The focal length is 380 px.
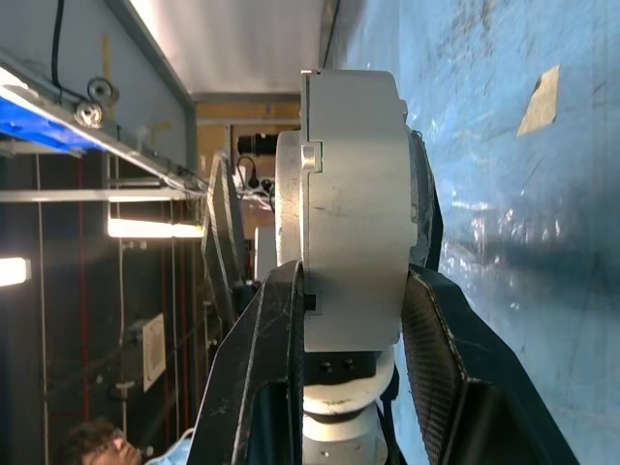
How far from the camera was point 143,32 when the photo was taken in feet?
2.627

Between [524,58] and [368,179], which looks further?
[524,58]

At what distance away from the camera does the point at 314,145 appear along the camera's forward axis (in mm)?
89

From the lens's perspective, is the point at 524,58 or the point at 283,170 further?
the point at 524,58

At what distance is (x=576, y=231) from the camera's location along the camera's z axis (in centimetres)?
14.7

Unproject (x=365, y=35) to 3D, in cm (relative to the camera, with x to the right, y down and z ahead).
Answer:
(9.1, -30.8, 57.8)

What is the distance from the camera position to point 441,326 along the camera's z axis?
71 millimetres

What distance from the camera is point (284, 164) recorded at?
10.7 centimetres

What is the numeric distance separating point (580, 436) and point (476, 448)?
0.120 metres

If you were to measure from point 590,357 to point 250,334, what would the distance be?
13.8cm

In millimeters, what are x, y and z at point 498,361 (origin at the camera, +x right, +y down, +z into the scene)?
(32, 21, 64)

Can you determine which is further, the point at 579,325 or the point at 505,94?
the point at 505,94

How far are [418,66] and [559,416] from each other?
28.6 cm

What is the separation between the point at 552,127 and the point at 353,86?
11.1cm

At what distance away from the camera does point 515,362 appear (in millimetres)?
64

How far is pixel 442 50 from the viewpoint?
281mm

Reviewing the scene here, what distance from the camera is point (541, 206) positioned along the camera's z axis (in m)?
0.168

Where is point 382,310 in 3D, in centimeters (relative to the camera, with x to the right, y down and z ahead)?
(1.9, 1.8, 9.4)

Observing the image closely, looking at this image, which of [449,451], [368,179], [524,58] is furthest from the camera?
[524,58]

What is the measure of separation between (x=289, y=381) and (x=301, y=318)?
0.017m

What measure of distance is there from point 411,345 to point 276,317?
3.4cm

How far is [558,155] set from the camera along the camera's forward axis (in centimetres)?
15.7

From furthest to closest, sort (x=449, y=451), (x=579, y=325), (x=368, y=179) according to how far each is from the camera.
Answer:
1. (x=579, y=325)
2. (x=368, y=179)
3. (x=449, y=451)
